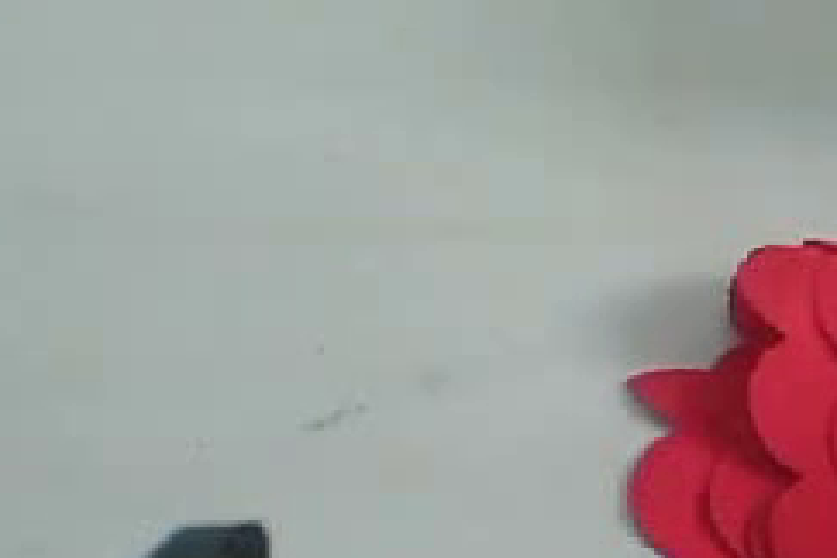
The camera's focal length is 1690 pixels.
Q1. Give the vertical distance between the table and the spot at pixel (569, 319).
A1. 0.000 m.

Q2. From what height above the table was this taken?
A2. 0.268 m.

